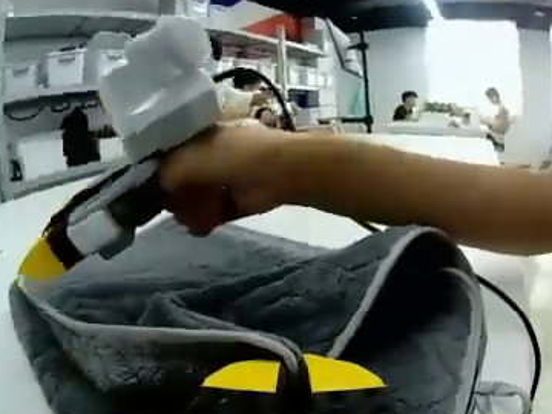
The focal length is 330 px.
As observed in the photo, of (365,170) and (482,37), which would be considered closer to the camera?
(365,170)

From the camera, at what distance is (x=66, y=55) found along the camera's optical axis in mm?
1657

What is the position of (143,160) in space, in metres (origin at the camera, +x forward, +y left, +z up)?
(0.188, 0.082, 0.029)

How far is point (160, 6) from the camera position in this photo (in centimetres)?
267.0

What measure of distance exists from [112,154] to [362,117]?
1978 millimetres

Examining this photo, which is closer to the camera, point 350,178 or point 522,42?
point 350,178

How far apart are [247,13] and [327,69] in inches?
58.90

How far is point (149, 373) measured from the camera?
5.22 inches

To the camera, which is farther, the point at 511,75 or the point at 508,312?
the point at 511,75

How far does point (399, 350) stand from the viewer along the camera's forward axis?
15.6 centimetres

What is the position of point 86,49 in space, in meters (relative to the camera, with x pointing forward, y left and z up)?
(1.877, 1.389, 1.144)

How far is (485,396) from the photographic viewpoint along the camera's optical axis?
12.2cm

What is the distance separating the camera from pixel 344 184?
193 mm

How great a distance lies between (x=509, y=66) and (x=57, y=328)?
5.840m

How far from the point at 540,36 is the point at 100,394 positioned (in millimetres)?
6077

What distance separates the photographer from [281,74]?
364.5 centimetres

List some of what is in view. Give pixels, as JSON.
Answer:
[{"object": "grey towel", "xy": [253, 321]}]

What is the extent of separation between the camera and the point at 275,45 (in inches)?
142.75
